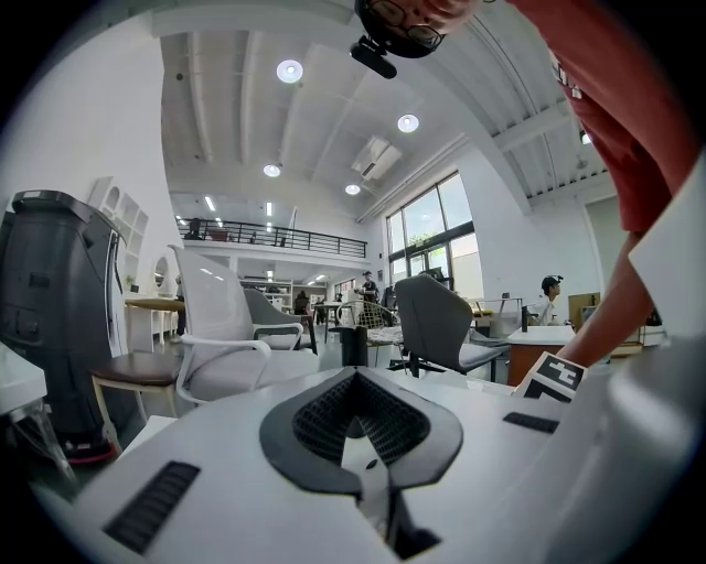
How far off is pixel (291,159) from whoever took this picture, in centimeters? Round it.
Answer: ~502 centimeters
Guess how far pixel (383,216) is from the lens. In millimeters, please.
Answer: ~6368 millimeters
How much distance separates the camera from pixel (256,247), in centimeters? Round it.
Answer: ~511 centimeters
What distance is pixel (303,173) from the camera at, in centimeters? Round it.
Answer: ~574 centimeters
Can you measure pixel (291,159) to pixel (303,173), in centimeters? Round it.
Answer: ~79 centimeters
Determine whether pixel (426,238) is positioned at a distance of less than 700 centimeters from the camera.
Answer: yes
